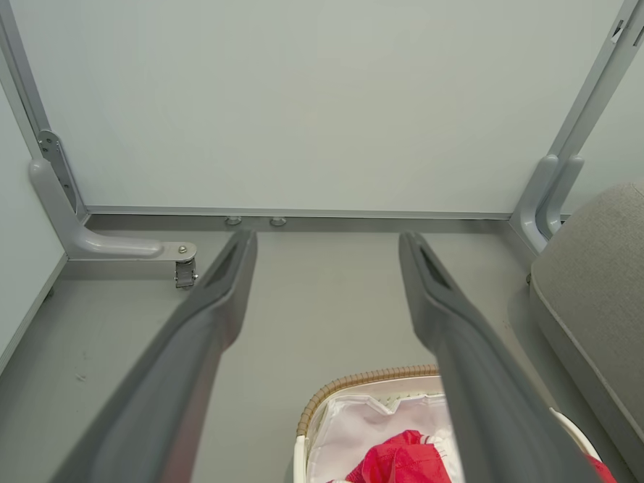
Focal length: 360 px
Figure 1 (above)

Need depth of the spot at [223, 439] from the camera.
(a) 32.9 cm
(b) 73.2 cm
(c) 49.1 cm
(c) 49.1 cm
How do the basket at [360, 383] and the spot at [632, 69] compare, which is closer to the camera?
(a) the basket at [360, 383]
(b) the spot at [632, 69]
(a) the basket at [360, 383]
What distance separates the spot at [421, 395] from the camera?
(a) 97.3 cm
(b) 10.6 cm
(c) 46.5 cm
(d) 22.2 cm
(c) 46.5 cm
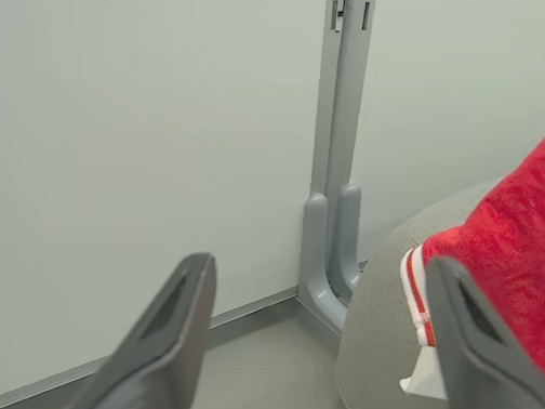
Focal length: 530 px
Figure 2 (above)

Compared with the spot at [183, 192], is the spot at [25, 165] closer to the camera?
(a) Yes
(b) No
(a) Yes
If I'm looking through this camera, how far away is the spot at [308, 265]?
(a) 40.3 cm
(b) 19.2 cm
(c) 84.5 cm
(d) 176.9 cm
(c) 84.5 cm
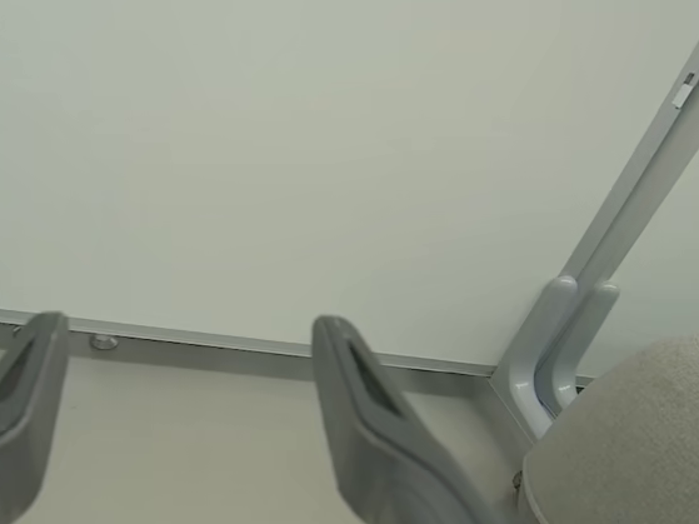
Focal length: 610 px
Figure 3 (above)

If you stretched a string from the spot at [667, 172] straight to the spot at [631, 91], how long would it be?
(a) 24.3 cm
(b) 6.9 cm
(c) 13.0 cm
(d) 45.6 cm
(c) 13.0 cm
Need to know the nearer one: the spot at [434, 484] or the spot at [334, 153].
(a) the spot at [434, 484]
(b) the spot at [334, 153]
(a) the spot at [434, 484]
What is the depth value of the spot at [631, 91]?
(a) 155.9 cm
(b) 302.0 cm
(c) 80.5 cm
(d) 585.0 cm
(c) 80.5 cm
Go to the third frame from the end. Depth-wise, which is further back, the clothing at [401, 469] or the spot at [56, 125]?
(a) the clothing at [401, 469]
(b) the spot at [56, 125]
(b) the spot at [56, 125]
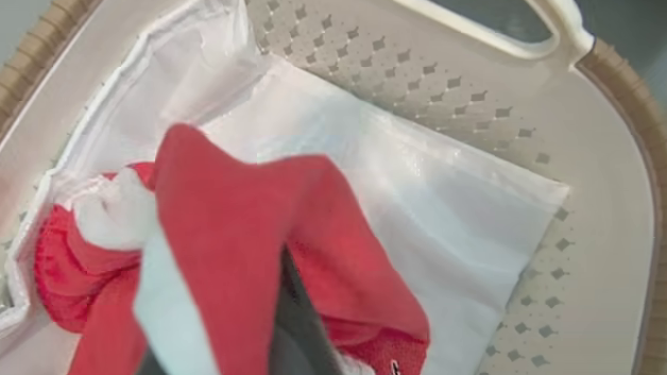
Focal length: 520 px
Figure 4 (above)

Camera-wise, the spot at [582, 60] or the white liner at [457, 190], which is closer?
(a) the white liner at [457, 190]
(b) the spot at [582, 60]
(b) the spot at [582, 60]
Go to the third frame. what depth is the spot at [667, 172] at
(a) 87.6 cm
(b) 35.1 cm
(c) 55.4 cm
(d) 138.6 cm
(a) 87.6 cm
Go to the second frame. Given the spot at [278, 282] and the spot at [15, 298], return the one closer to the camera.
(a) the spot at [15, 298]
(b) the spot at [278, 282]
(a) the spot at [15, 298]
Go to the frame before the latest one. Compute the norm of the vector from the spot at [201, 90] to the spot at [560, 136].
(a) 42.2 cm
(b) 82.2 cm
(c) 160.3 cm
(a) 42.2 cm
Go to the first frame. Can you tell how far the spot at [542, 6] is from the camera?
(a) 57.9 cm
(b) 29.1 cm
(a) 57.9 cm
